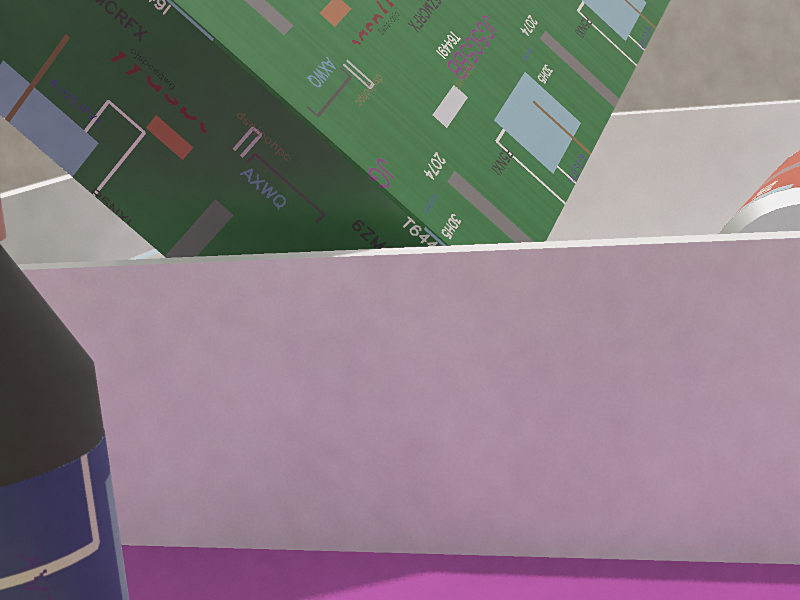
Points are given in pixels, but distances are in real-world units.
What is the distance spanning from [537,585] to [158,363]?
11.3 centimetres

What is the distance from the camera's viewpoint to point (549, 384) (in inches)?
15.04

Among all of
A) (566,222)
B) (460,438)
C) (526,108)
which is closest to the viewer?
(460,438)

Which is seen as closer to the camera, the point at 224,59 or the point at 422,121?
the point at 224,59

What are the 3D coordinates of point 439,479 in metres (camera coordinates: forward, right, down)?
(0.397, 0.010, 0.043)

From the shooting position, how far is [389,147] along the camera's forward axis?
0.411 m

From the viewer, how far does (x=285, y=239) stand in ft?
1.372

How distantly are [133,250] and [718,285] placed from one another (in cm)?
37.0

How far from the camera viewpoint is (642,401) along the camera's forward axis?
0.375m

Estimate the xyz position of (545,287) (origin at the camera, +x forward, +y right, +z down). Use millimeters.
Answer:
(377, 33, -3)

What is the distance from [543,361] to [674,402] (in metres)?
0.032

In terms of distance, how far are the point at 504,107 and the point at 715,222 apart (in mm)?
223

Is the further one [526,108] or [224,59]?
[526,108]

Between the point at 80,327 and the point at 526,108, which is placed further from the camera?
the point at 526,108

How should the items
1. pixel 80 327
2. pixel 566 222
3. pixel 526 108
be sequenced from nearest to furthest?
pixel 80 327, pixel 526 108, pixel 566 222

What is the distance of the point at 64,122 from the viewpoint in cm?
42.2

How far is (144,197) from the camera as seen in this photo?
426 mm

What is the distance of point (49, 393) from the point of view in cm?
25.4

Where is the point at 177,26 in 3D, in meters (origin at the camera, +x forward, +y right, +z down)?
(0.394, -0.054, -0.066)

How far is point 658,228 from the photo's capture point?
26.12 inches

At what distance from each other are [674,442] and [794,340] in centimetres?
3.7

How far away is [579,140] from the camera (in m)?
0.470

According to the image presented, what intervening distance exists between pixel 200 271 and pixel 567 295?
0.307ft
